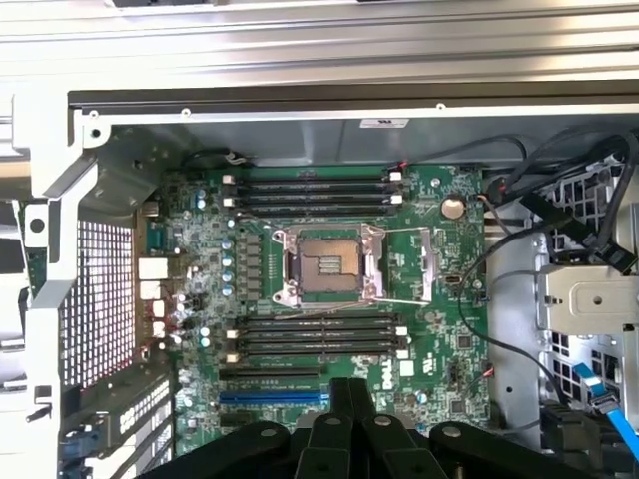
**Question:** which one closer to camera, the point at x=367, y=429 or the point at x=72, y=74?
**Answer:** It's the point at x=367, y=429.

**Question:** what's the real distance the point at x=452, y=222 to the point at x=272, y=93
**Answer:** Straight line: 22.0 cm.

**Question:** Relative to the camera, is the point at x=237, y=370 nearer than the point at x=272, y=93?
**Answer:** No

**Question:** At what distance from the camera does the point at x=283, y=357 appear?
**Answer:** 35.6 cm.

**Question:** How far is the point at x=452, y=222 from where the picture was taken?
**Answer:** 36.0 cm, roughly.

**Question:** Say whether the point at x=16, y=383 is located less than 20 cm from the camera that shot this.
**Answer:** No

